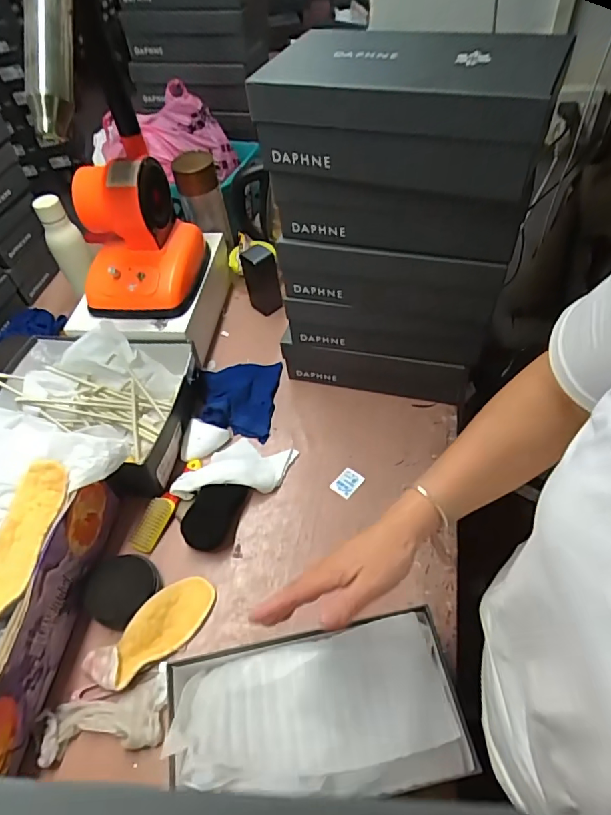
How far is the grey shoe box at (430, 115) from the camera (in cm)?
53.8
